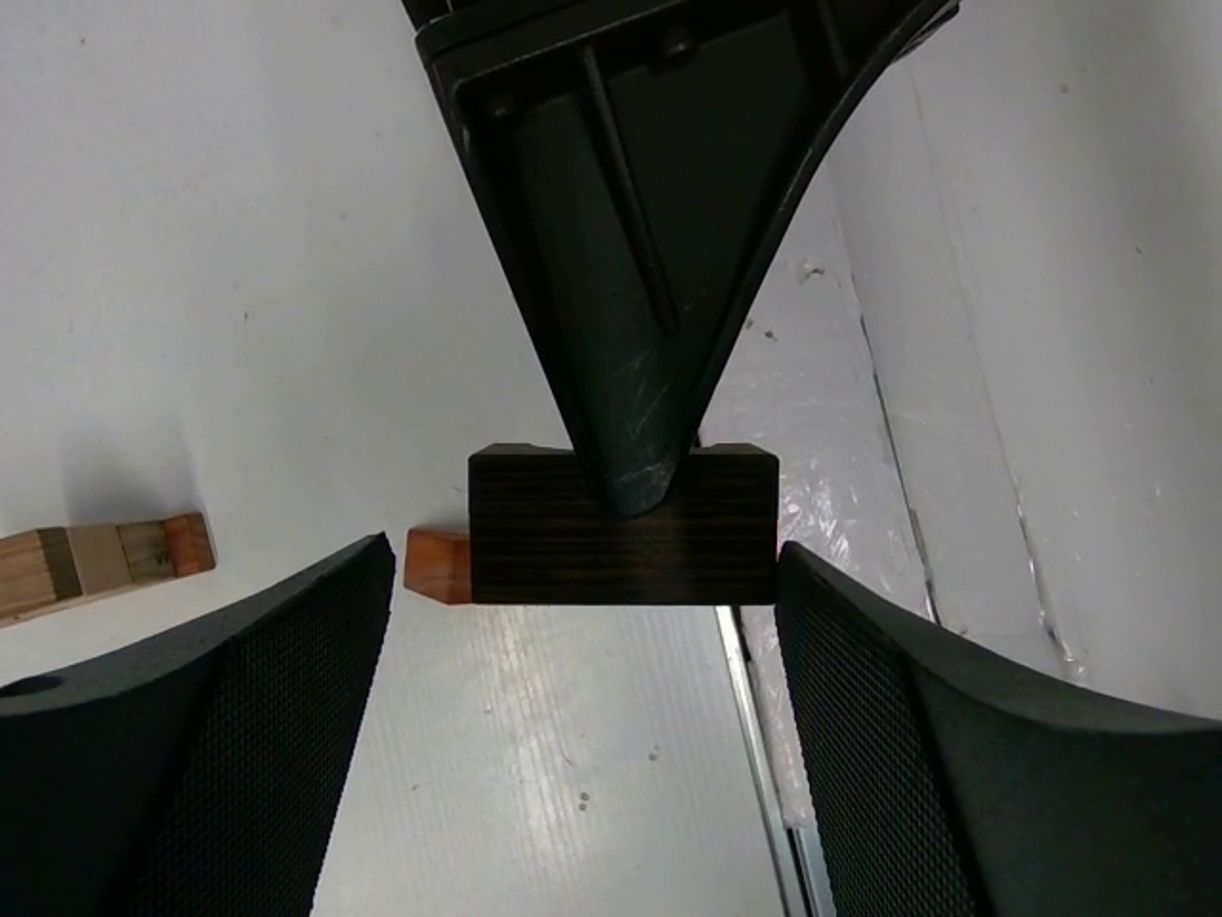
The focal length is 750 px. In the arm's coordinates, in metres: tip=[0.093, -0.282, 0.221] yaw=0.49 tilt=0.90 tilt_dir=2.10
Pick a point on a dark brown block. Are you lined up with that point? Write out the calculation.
Dark brown block: pixel (548, 545)
Going straight down, the gripper lands at: (578, 552)
Error right in the picture: about -0.004 m
Error up in the picture: about 0.002 m
Picture right, in the arm's axes = (cos(yaw), sin(yaw)) = (cos(0.49), sin(0.49)) = (0.882, 0.471)
Picture up, in the arm's axes = (-sin(yaw), cos(yaw)) = (-0.471, 0.882)
Move = error right * picture right + error up * picture up = -0.004 * (0.882, 0.471) + 0.002 * (-0.471, 0.882) = (-0.004, 0.000) m
Goal = tip + move = (0.093, -0.282) + (-0.004, 0.000) = (0.089, -0.282) m
Distance to move = sqrt((-0.004)^2 + 0.000^2) = 0.004 m
Lined up (within 0.02 m)? 0.004 < 0.02, so yes
